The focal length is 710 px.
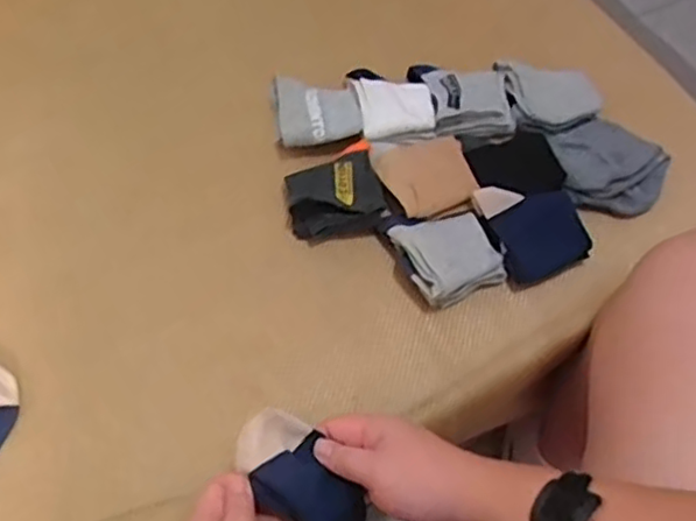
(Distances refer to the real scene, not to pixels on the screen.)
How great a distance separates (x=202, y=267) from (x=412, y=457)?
29.4cm

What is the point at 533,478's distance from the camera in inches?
18.99

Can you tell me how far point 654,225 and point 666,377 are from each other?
0.806 feet

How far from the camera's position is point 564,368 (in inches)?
31.41

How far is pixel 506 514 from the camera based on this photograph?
47.6cm

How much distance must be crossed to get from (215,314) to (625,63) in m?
0.548

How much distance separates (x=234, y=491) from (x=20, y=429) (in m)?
0.214

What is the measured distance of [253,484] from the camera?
514mm

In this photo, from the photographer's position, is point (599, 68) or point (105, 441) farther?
point (599, 68)

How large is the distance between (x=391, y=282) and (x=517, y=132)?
0.219 metres

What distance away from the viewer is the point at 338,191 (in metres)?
0.691

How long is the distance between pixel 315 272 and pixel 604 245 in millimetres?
283

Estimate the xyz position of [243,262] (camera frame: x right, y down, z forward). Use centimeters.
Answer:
(-10.2, 0.2, 68.9)

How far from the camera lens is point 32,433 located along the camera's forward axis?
1.944ft

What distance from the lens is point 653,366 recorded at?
1.742 ft

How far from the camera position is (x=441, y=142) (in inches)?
28.91

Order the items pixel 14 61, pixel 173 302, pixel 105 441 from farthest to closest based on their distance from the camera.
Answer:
pixel 14 61, pixel 173 302, pixel 105 441

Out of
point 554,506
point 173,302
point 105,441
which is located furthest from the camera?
point 173,302

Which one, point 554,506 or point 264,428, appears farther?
point 264,428

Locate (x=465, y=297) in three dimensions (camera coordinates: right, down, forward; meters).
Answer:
(0.110, 0.035, 0.675)

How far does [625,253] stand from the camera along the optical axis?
0.718 metres

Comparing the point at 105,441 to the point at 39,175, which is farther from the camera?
the point at 39,175

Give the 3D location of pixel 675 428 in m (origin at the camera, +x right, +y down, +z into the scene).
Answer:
(0.231, 0.118, 0.516)
